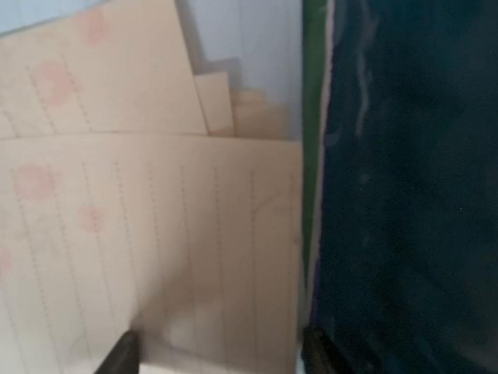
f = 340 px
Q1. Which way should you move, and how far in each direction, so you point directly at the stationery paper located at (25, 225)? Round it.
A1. left: 5 cm, then up: 3 cm

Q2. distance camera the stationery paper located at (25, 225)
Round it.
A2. approximately 9 cm

